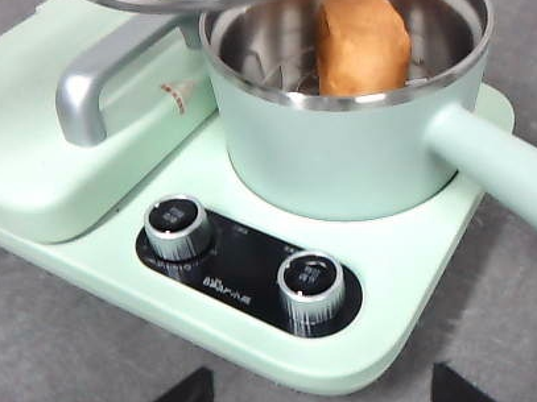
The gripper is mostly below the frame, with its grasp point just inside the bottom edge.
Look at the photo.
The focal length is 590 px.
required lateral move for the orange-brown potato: Right
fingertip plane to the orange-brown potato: 22.6 cm
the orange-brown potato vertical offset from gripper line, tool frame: Up 5.8 cm
